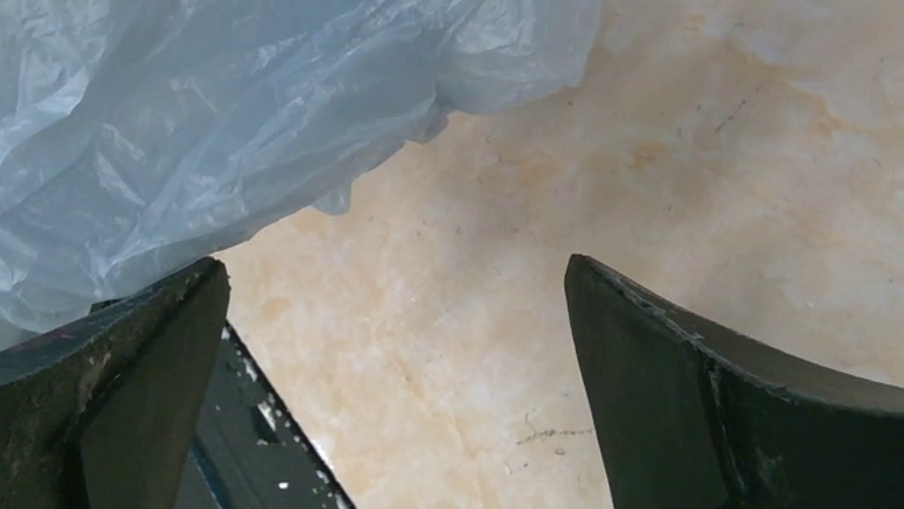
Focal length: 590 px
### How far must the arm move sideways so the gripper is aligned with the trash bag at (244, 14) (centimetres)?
left by 3.4 centimetres

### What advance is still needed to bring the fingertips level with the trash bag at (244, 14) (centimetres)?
~3.6 centimetres

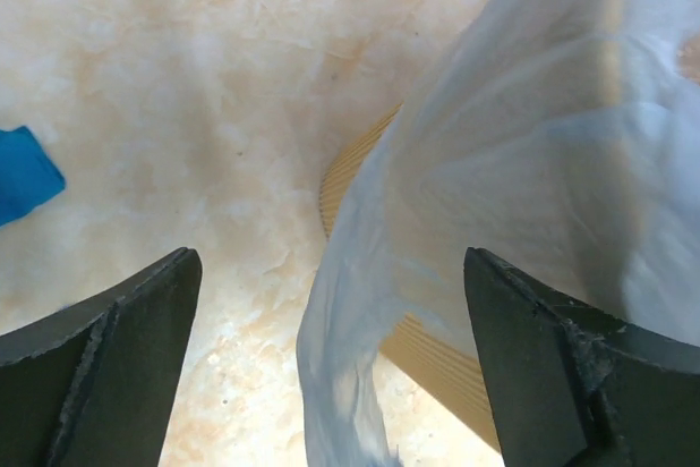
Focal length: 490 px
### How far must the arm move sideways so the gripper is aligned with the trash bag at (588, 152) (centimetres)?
right by 5.9 centimetres

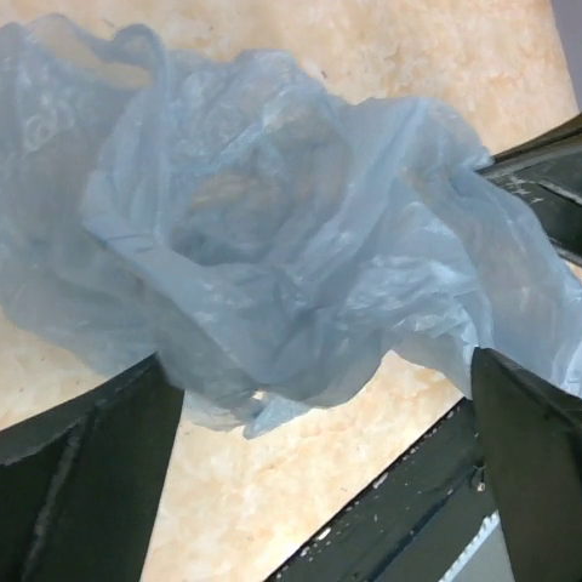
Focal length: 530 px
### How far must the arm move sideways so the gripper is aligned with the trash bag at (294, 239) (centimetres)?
left by 0.9 centimetres

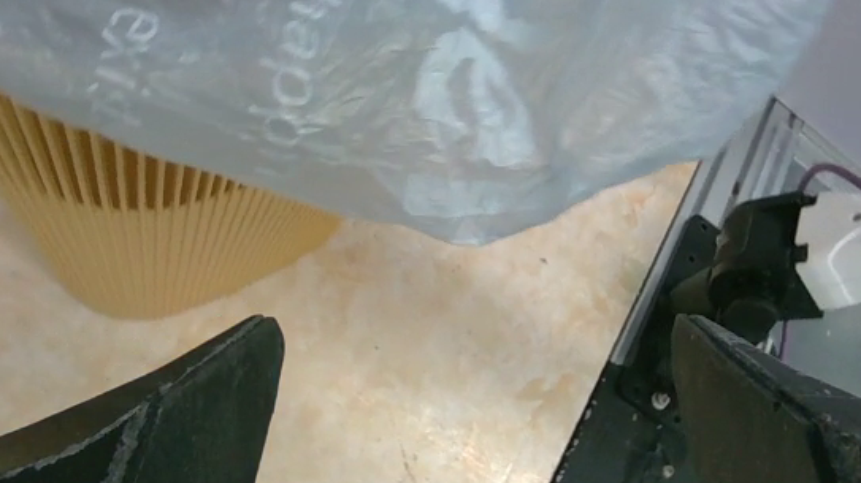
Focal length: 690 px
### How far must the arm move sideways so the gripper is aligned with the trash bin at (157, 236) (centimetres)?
left by 13.3 centimetres

